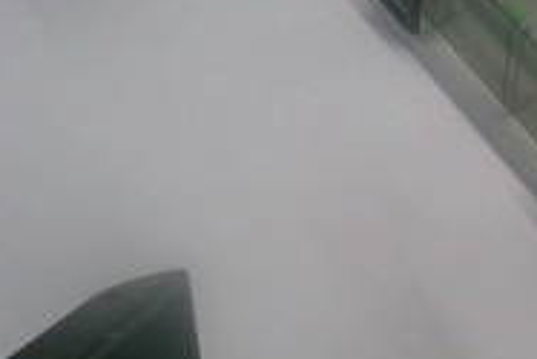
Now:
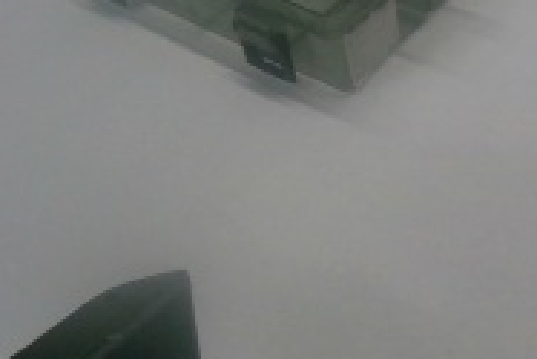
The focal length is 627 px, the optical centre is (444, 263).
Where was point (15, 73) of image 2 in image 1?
[253, 87]
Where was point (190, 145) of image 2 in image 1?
[459, 311]
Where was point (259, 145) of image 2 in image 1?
out of view
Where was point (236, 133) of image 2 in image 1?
[525, 318]
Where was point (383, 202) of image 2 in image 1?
out of view
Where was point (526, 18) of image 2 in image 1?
out of view
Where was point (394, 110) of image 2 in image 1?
out of view
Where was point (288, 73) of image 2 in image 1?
out of view
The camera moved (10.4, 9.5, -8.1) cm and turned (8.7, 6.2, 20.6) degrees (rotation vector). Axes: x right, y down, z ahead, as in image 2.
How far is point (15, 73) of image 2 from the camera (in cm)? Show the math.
Match in image 1: (253, 87)
Lens distortion: small
Corrected for the turn = (253, 87) rotated by (-8.7, -6.2, -20.6) degrees = (148, 270)
Disparity in y = 270 − 73 = 197 px
Pixels from centre = 270 − 263 = 7 px
Depth = (focal length × move down − pixels from centre × move ahead) ÷ disparity = (627 × 9.5 − 7 × (-8.1)) ÷ 197 = (5956.5 − (-56.7)) ÷ 197 = 6013.2 ÷ 197 = 30.5 cm
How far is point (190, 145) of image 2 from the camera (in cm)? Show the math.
Match in image 1: (459, 311)
Lens distortion: small
Corrected for the turn = (459, 311) rotated by (-8.7, -6.2, -20.6) degrees = (426, 410)
Disparity in y = 410 − 145 = 265 px
Pixels from centre = 410 − 263 = 147 px
Depth = (focal length × move down − pixels from centre × move ahead) ÷ disparity = (627 × 9.5 − 147 × (-8.1)) ÷ 265 = (5956.5 − (-1190.7)) ÷ 265 = 7147.2 ÷ 265 = 27.0 cm
